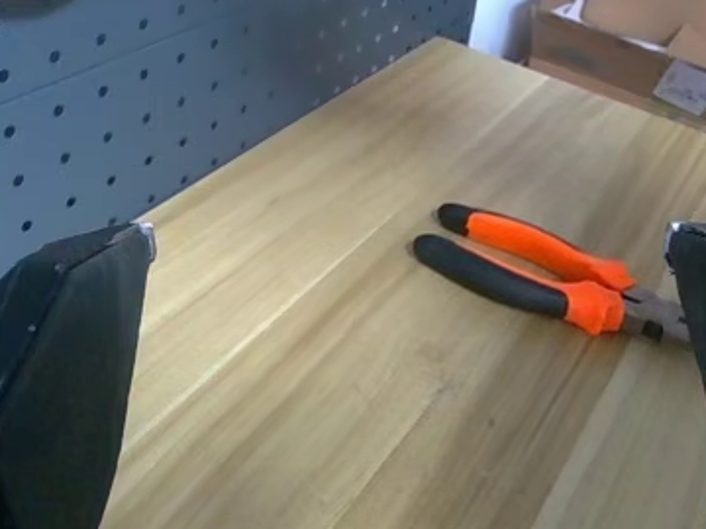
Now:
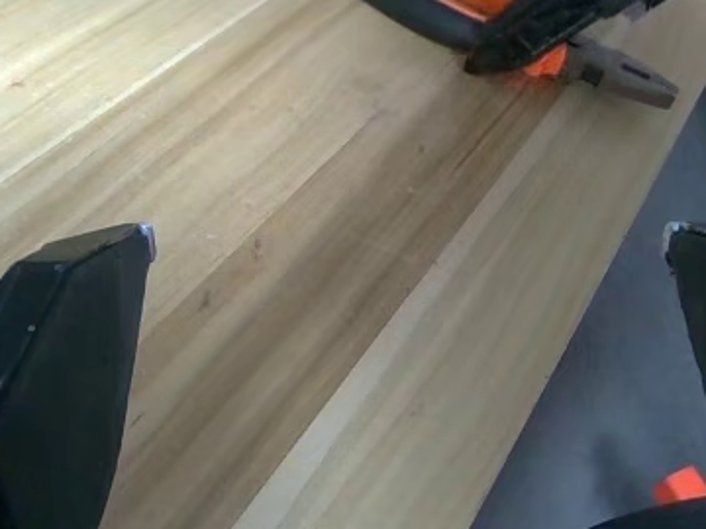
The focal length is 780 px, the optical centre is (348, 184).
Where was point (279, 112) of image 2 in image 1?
[347, 393]
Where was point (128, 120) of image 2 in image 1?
[201, 412]
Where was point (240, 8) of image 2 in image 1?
[303, 283]
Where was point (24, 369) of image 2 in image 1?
on the gripper
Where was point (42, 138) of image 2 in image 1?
hidden
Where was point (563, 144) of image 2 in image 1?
[634, 406]
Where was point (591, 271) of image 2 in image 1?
out of view
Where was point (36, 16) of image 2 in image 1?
hidden
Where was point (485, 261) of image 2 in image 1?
out of view
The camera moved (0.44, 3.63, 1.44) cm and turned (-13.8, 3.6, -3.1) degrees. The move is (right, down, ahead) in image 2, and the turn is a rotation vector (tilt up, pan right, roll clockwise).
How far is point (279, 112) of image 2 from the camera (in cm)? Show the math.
Same point in image 1: (347, 393)
Lens distortion: small
With the camera's turn undone = (347, 393) rotated by (13.8, -3.6, 3.1) degrees = (293, 199)
Shift in y = 199 - 112 = 87 px
Pixels from centre = 199 - 184 = 15 px
Depth = (focal length * move down - pixels from centre * move ahead) / shift = (780 * 3.63 - 15 * 1.44) / 87 = (2831.4 - 21.6) / 87 = 2809.8 / 87 = 32.3 cm
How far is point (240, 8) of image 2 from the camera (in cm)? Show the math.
Same point in image 1: (303, 283)
Lens distortion: small
With the camera's turn undone = (303, 283) rotated by (13.8, -3.6, 3.1) degrees = (253, 90)
Shift in y = 90 - 8 = 82 px
Pixels from centre = 90 - 184 = -94 px
Depth = (focal length * move down - pixels from centre * move ahead) / shift = (780 * 3.63 - (-94) * 1.44) / 82 = (2831.4 - (-135.36)) / 82 = 2966.76 / 82 = 36.2 cm
